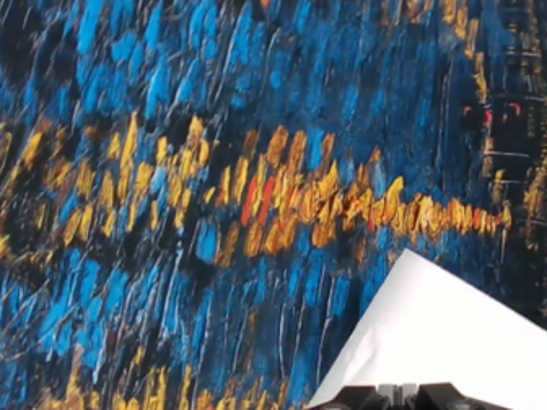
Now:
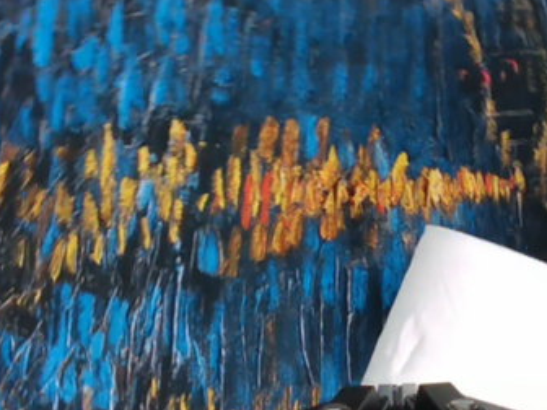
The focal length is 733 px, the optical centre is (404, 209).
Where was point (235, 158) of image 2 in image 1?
[244, 159]
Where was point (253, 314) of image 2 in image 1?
[238, 304]
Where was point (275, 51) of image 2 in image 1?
[295, 66]
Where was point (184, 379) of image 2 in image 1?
[167, 353]
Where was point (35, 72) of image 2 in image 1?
[76, 57]
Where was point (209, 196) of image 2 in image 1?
[215, 190]
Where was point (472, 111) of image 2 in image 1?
[471, 147]
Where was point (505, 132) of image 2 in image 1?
[500, 171]
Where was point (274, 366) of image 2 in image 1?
[250, 355]
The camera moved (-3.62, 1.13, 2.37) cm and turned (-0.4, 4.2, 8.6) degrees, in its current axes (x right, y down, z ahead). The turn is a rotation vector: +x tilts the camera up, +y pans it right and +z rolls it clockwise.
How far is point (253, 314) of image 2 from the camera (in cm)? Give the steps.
Match in image 1: (238, 304)
Lens distortion: small
Without the rotation = (238, 304) rotated by (0.4, -4.2, -8.6) degrees = (197, 329)
Shift in x = 197 - 253 = -56 px
Pixels from centre = 197 - 404 = -207 px
Depth = (focal length * move right - pixels from centre * move ahead) / shift = (733 * (-3.62) - (-207) * 2.37) / (-56) = (-2653.46 - (-490.59)) / (-56) = -2162.87 / (-56) = 38.6 cm
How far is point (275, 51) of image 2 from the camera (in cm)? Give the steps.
Match in image 1: (295, 66)
Lens distortion: small
Without the rotation = (295, 66) rotated by (0.4, -4.2, -8.6) degrees = (218, 81)
Shift in x = 218 - 275 = -57 px
Pixels from centre = 218 - 404 = -186 px
Depth = (focal length * move right - pixels from centre * move ahead) / shift = (733 * (-3.62) - (-186) * 2.37) / (-57) = (-2653.46 - (-440.82)) / (-57) = -2212.64 / (-57) = 38.8 cm
